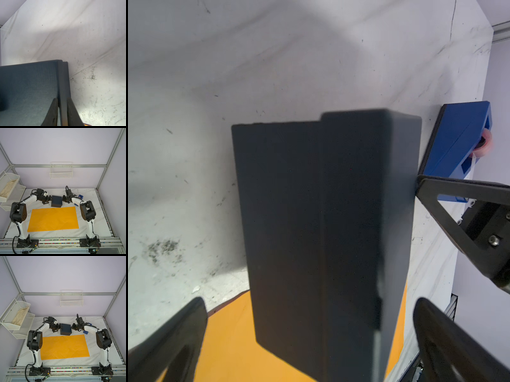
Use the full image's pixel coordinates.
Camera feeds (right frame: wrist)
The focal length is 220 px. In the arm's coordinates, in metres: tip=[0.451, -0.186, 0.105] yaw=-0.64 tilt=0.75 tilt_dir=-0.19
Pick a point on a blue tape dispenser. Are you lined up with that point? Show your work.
Blue tape dispenser: pixel (455, 146)
Going straight down, the gripper lands at: (254, 264)
Gap right in the image ≈ 0.337 m
Gap up in the image ≈ 0.071 m
Image right, in the arm's axes = (cos(yaw), sin(yaw)) = (cos(-0.64), sin(-0.64)) = (0.802, -0.597)
Image up, in the arm's axes = (-sin(yaw), cos(yaw)) = (0.597, 0.802)
Move = gap right × image right + gap up × image up = 0.337 × (0.802, -0.597) + 0.071 × (0.597, 0.802) = (0.313, -0.144) m
Target = tip + move = (0.451, -0.186) + (0.313, -0.144) = (0.764, -0.330) m
Distance to move = √(0.313² + (-0.144)²) = 0.345 m
Lined up (within 0.02 m)? 0.345 ≥ 0.02, so no
